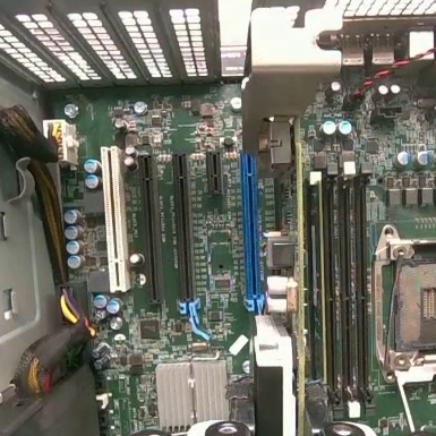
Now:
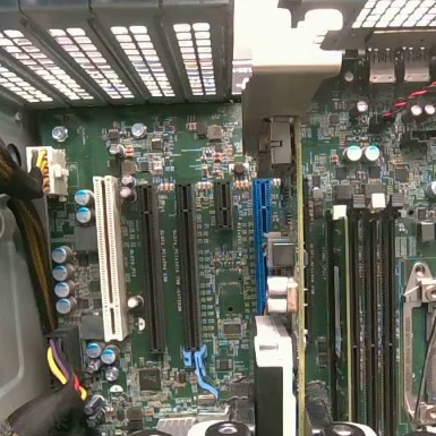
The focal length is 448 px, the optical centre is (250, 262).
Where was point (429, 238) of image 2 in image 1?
[396, 203]
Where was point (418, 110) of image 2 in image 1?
[385, 89]
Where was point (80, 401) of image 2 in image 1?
[90, 336]
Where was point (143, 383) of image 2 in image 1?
[143, 332]
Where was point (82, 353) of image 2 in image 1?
[90, 304]
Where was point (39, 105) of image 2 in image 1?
[53, 85]
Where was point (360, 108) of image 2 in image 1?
[334, 87]
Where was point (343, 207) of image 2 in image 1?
[319, 174]
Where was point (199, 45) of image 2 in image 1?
[191, 29]
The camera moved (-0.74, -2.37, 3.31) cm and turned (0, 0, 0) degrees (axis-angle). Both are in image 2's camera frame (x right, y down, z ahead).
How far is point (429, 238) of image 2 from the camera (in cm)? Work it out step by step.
In image 1: (396, 203)
Lens distortion: small
Without the rotation = (396, 203) rotated by (0, 0, 0) degrees = (396, 203)
Shift in y = 203 - 238 = -35 px
Pixels from centre = 203 - 262 = -59 px
Depth = (focal length * move down - pixels from centre * move ahead) / shift = (448 * (-2.37) - (-59) * 3.31) / (-35) = (-1061.76 - (-195.29)) / (-35) = -866.47 / (-35) = 24.8 cm
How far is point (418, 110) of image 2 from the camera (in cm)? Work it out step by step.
In image 1: (385, 89)
Lens distortion: small
Without the rotation = (385, 89) rotated by (0, 0, 0) degrees = (385, 89)
Shift in x = 385 - 418 = -33 px
Pixels from centre = 385 - 250 = 135 px
Depth = (focal length * move right - pixels from centre * move ahead) / shift = (448 * (-0.74) - 135 * 3.31) / (-33) = (-331.52 - 446.85) / (-33) = -778.37 / (-33) = 23.6 cm
